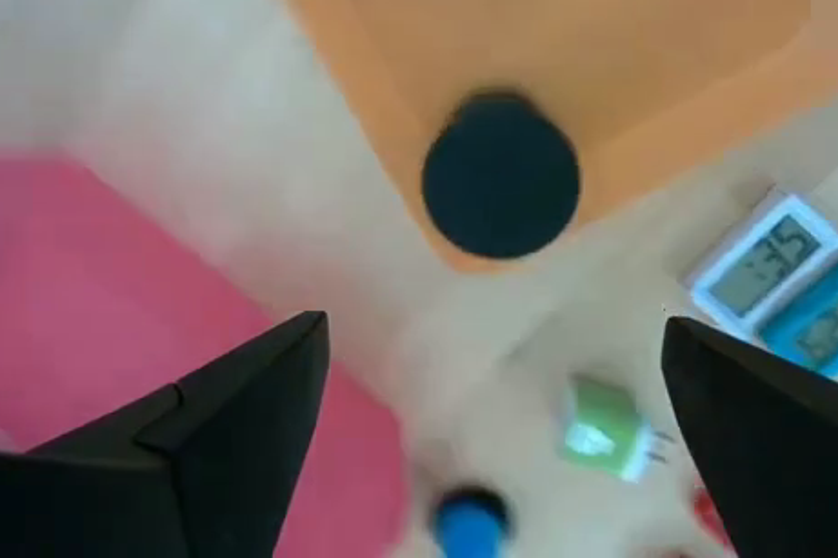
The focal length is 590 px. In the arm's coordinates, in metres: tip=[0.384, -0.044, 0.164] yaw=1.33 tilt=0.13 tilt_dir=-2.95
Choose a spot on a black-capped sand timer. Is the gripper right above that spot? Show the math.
Black-capped sand timer: at (500, 177)
Going straight down, the gripper lands at: (486, 249)
Error right in the image ≈ 0.004 m
Error up in the image ≈ 0.022 m
Image right, in the arm's axes = (cos(yaw), sin(yaw)) = (cos(1.33), sin(1.33)) = (0.238, 0.971)
Image up, in the arm's axes = (-sin(yaw), cos(yaw)) = (-0.971, 0.238)
Move = error right × image right + error up × image up = 0.004 × (0.238, 0.971) + 0.022 × (-0.971, 0.238) = (-0.020, 0.009) m
Target = tip + move = (0.384, -0.044) + (-0.020, 0.009) = (0.364, -0.035) m
Length of the move = √((-0.020)² + 0.009²) = 0.022 m
Lined up (within 0.02 m)? 0.022 ≥ 0.02, so no
